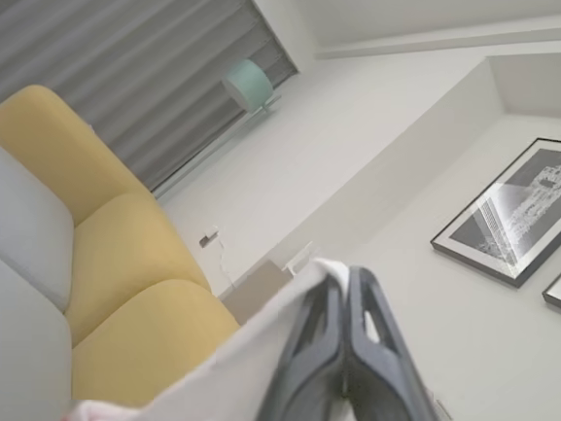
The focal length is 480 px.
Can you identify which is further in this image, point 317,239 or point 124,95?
point 124,95

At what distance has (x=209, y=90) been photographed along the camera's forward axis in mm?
3597

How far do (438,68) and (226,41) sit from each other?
1.837 metres

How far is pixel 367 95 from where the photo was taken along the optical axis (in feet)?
8.160

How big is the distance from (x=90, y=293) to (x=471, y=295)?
1205 millimetres

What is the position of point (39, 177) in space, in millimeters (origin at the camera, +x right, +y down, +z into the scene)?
(-1155, -156, 2451)

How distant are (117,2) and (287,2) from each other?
116.2 cm

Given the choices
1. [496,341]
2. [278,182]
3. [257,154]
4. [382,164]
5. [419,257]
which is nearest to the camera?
[496,341]

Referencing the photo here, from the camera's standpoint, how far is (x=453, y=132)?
2014mm

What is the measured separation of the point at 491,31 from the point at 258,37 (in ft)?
6.539

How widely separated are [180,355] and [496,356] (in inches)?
31.96

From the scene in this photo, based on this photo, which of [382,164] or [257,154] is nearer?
[382,164]

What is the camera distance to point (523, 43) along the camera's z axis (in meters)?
1.897

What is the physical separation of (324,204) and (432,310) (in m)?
0.608

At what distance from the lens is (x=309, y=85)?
10.797ft

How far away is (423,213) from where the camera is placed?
1.897 meters

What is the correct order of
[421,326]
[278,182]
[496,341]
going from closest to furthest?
[496,341] → [421,326] → [278,182]

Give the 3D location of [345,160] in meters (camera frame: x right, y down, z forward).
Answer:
(0.283, -0.212, 2.040)

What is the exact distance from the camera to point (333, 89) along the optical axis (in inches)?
114.44

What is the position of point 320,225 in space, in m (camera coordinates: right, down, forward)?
(0.160, 0.058, 1.869)

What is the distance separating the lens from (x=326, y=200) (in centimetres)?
186.4

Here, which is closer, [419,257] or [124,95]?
[419,257]

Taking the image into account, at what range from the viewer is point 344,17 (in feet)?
10.477
